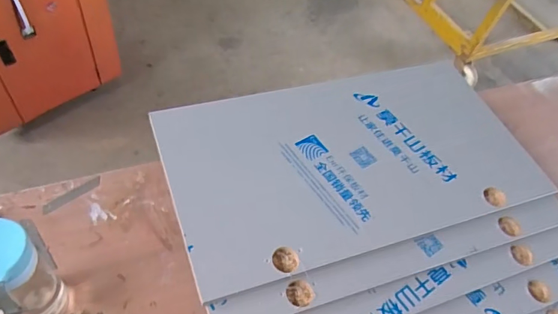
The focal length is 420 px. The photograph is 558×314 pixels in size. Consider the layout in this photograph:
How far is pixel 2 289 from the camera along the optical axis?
0.410 metres

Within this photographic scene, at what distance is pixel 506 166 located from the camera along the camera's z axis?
2.306ft

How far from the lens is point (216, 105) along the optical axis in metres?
0.674

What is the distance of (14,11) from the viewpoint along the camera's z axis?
4.266 feet

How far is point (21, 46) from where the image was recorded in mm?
1388

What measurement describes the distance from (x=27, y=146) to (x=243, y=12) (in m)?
1.233

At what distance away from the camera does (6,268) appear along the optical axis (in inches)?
16.29

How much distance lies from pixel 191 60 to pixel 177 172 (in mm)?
1450

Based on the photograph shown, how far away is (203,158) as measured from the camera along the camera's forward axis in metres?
0.620

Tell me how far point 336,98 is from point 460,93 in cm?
23.1

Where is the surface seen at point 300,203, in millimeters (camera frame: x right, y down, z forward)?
(31, 67, 612)

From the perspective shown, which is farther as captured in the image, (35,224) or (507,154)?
(507,154)

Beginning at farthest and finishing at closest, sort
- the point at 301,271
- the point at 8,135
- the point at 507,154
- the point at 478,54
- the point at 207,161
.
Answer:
1. the point at 478,54
2. the point at 8,135
3. the point at 507,154
4. the point at 207,161
5. the point at 301,271

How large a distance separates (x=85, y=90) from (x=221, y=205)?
4.499ft

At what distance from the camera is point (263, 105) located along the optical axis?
69.8 centimetres

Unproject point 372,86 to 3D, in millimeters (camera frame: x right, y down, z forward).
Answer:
(169, -128, 783)

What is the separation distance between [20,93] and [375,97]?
1.354 metres

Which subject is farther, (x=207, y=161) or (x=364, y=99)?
(x=364, y=99)

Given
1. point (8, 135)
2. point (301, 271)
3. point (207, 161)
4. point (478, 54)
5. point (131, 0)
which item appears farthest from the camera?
point (131, 0)

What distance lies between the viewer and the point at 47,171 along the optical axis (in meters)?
1.654

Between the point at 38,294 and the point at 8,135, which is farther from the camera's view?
the point at 8,135

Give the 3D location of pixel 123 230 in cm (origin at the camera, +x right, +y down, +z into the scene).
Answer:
(-25.1, 11.9, 66.4)

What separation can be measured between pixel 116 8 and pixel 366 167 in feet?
6.050
